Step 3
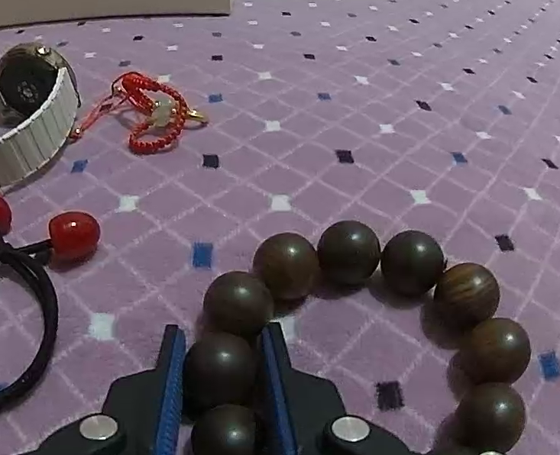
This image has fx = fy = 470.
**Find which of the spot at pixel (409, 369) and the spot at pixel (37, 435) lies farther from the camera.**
The spot at pixel (409, 369)

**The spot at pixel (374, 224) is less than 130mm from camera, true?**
No

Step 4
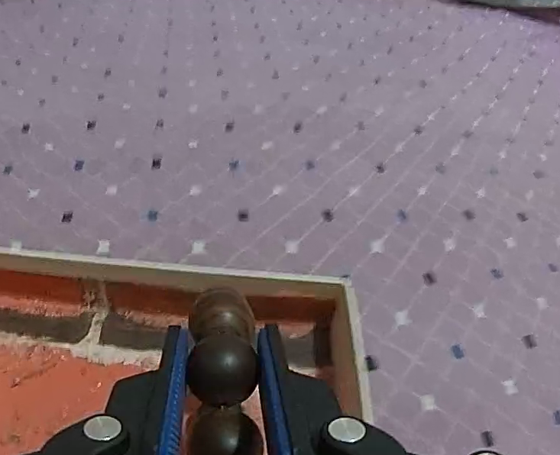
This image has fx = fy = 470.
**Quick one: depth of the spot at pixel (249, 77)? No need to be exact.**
431mm

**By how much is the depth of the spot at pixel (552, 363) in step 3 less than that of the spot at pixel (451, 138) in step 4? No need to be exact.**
274mm

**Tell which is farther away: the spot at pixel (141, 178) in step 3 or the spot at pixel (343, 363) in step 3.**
The spot at pixel (141, 178) in step 3

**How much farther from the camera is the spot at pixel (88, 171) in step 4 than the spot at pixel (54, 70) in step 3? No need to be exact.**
110mm

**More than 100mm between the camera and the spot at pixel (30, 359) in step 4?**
Yes

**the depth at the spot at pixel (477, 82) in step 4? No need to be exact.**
503mm

